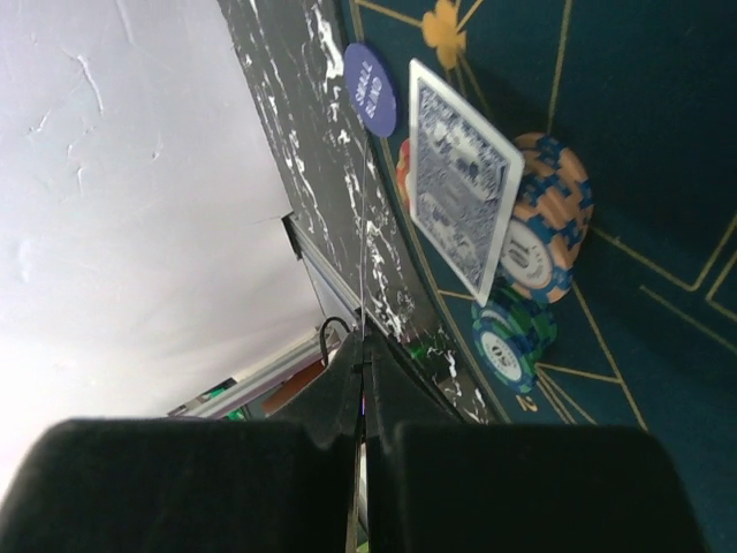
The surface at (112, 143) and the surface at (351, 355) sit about 51 centimeters from each other.
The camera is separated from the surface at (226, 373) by 86 centimeters.
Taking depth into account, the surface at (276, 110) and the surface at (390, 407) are 41 centimeters apart.
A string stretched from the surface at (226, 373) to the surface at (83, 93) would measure 54 centimeters.
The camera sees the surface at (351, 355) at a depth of 12 centimeters.
